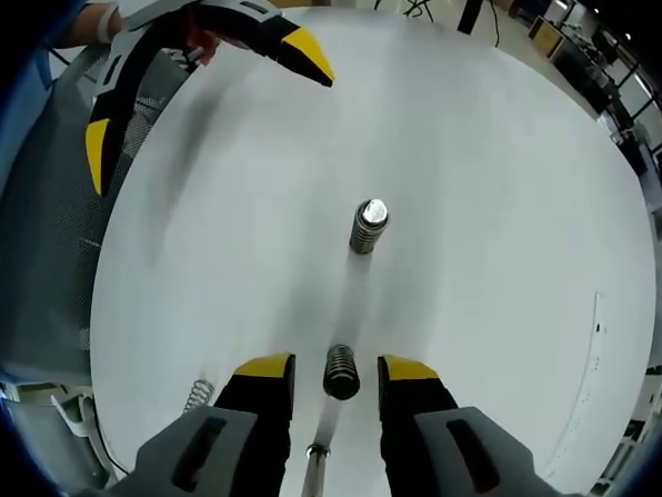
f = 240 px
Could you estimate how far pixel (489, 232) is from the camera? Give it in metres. Approximately 0.155 metres.
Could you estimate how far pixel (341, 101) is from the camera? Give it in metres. Approximately 0.185 metres.
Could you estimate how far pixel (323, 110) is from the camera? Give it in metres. Approximately 0.183 metres.
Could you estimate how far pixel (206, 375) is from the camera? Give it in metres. Approximately 0.135 metres.
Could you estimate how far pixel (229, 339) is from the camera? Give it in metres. Approximately 0.141 metres.
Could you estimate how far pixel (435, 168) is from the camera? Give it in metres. Approximately 0.167 metres.
